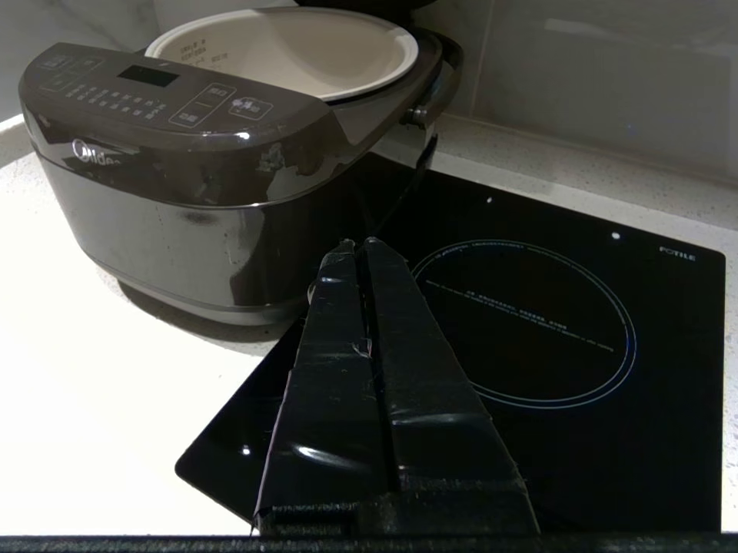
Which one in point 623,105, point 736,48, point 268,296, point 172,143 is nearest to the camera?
point 172,143

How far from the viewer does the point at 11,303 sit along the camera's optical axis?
425mm

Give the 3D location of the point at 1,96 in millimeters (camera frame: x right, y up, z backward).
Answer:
(-457, 224, -573)

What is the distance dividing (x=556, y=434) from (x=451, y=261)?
0.187 m

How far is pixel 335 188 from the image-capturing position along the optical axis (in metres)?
0.331

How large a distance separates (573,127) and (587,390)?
32.5 cm

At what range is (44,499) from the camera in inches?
12.08

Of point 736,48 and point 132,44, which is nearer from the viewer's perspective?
point 736,48

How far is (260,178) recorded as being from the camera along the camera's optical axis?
290 millimetres

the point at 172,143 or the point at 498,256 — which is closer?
the point at 172,143

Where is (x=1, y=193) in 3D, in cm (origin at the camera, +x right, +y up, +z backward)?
(-43.5, 9.8, -54.4)

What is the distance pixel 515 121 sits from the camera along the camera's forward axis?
0.605 meters

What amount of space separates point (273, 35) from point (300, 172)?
0.305m

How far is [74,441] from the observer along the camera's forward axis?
33.7 cm

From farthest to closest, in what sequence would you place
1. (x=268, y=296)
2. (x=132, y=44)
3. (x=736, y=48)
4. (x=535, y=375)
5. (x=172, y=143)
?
1. (x=132, y=44)
2. (x=736, y=48)
3. (x=535, y=375)
4. (x=268, y=296)
5. (x=172, y=143)

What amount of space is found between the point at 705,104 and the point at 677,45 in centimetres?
6.5

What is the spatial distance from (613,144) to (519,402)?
0.347 m

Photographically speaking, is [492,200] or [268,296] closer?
[268,296]

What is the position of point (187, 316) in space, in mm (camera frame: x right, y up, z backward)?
(-162, -36, -425)

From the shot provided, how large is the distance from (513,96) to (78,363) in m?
0.533

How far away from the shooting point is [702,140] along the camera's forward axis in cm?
53.6

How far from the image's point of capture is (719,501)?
13.43 inches

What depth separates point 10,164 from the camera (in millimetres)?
588
